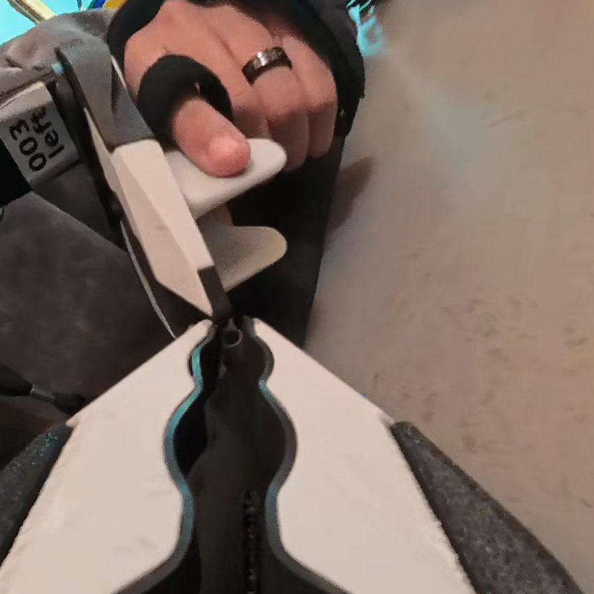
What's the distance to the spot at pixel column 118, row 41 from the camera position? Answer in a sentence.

The spot at pixel column 118, row 41 has a depth from the camera of 9 in.

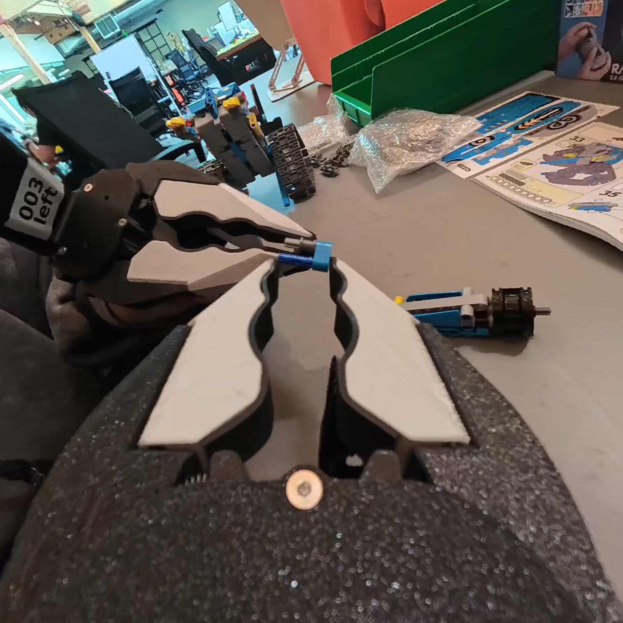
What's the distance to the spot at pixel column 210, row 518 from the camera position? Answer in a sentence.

The spot at pixel column 210, row 518 has a depth from the camera of 2 in.

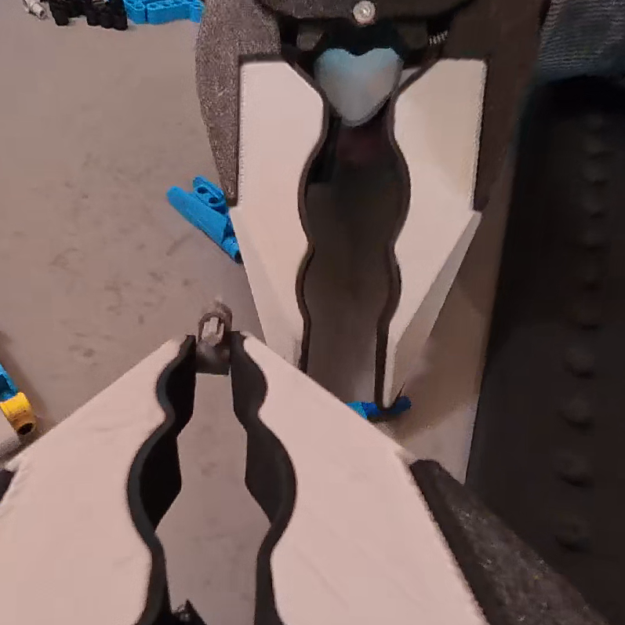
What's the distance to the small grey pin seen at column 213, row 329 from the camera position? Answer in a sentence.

The small grey pin seen at column 213, row 329 has a depth from the camera of 6 in.

